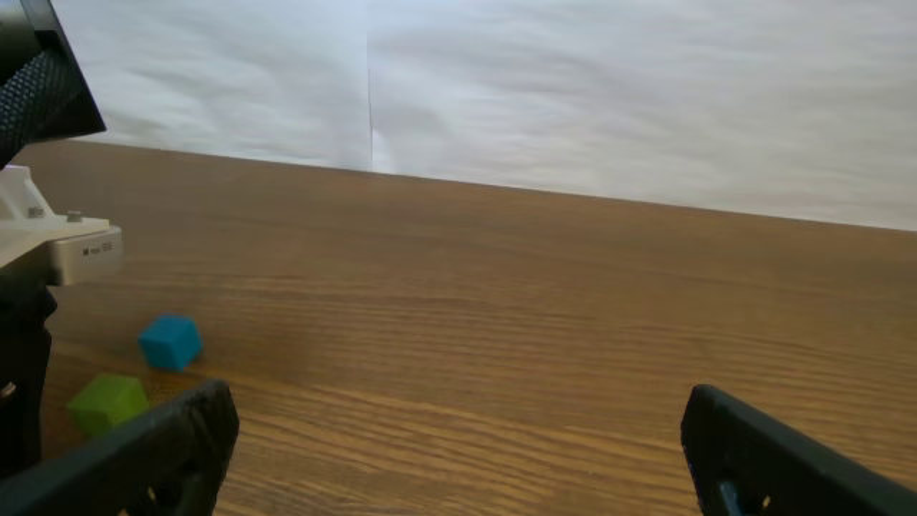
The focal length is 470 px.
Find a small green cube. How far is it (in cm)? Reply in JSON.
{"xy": [109, 400], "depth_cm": 27.1}
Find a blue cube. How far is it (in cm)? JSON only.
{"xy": [169, 338], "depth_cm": 32.2}
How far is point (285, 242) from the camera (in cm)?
49.0
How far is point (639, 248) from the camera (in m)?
0.513
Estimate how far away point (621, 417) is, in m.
0.315
